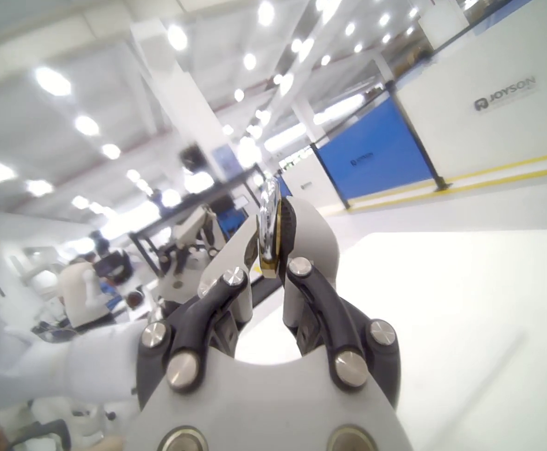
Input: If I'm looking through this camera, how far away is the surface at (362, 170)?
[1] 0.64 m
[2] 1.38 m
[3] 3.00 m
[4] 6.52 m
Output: [3]
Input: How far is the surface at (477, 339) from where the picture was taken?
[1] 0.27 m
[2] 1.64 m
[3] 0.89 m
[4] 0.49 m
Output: [1]
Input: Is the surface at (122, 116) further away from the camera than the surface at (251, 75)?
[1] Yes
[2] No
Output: [2]
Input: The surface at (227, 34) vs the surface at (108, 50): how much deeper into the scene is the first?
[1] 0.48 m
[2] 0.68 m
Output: [2]
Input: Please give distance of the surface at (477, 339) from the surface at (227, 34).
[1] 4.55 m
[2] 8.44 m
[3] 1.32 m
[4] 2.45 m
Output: [1]
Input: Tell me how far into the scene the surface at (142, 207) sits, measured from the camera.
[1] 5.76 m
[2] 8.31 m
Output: [1]
